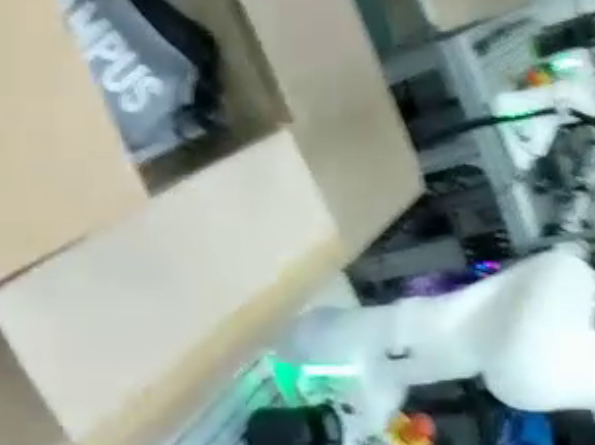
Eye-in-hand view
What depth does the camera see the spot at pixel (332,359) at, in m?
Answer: 0.937 meters
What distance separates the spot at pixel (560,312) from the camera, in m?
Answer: 0.771 meters
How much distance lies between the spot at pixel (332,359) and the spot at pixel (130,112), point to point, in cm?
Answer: 48.5 centimeters
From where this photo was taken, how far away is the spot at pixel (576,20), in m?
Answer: 0.618 meters
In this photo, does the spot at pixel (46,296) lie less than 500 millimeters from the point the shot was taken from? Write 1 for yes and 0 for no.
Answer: 1
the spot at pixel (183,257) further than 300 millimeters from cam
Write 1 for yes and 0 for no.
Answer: 1
